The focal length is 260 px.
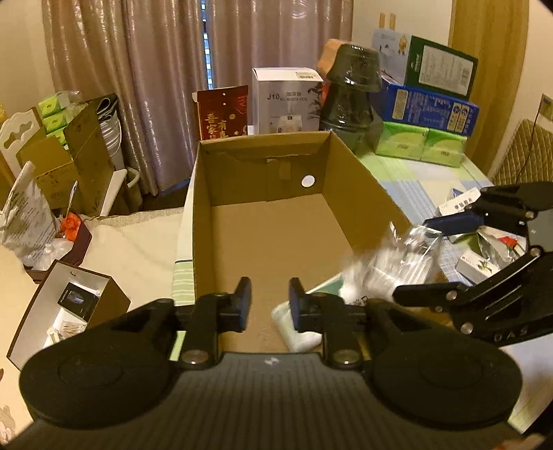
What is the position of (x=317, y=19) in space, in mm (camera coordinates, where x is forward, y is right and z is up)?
(1084, 250, 1093)

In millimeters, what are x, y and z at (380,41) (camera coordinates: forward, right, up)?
(540, 300, 492)

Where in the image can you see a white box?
[287,100]

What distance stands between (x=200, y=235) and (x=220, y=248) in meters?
0.109

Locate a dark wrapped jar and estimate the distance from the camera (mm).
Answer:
(349, 100), 486 mm

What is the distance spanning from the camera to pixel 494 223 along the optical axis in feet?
0.494

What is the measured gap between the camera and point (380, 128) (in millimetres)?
548

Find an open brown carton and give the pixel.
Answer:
(363, 194)

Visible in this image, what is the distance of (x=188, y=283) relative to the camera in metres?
0.336

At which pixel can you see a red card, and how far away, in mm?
(223, 114), 477 mm

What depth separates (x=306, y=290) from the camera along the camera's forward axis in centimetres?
33.2

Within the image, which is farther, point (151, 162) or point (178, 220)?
point (151, 162)

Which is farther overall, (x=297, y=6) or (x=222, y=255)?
(x=297, y=6)

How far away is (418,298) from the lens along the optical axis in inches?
5.69

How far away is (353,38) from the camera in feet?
3.685

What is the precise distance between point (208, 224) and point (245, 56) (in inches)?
49.79

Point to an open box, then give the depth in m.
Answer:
(112, 302), 0.509 m

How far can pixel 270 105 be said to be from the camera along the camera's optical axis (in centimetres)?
48.4

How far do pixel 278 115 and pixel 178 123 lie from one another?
3.866ft

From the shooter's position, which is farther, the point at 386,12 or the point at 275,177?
the point at 386,12

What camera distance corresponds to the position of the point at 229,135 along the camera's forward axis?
51.5 cm

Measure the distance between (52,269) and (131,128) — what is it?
3.489 ft
